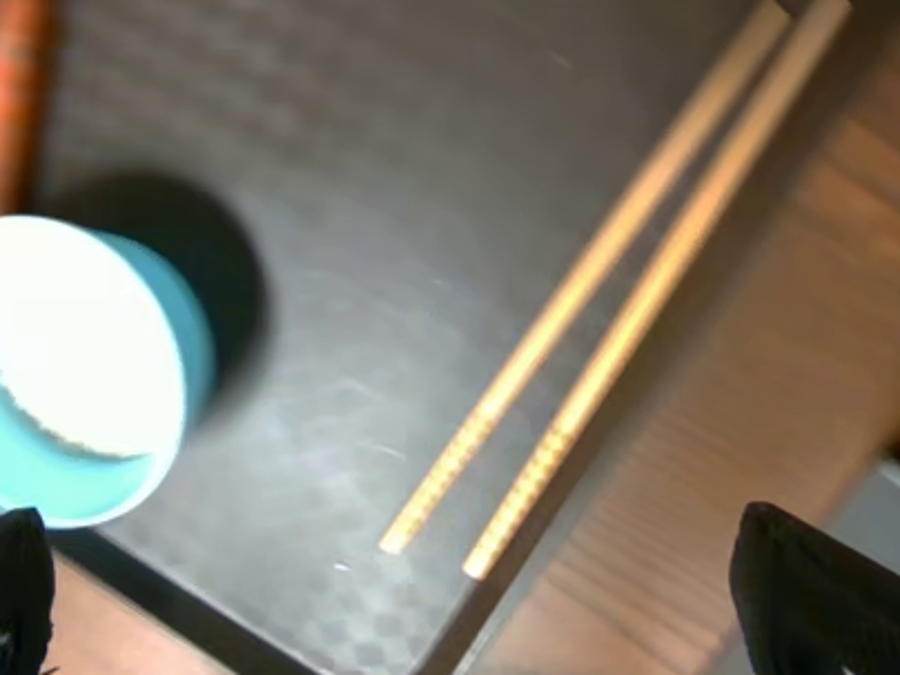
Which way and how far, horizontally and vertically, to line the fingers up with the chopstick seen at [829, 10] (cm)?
13.5 cm to the right / 6.2 cm up

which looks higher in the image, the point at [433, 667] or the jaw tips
The jaw tips

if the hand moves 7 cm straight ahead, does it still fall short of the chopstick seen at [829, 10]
Yes

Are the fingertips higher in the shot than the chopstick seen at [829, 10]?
No

